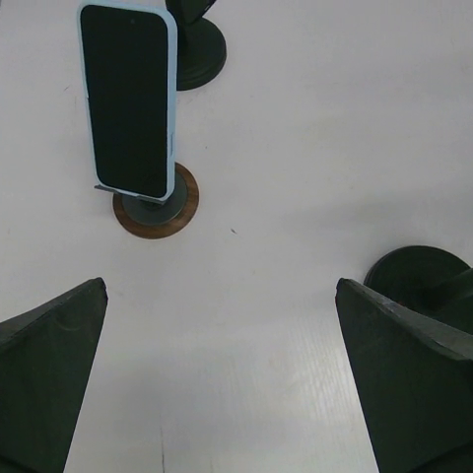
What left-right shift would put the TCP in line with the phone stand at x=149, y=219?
left: 7.8 centimeters
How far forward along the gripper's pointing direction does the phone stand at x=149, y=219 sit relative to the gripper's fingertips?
19.2 centimeters
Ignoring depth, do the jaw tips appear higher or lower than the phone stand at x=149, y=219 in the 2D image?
lower
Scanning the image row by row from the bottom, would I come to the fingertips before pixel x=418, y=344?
no
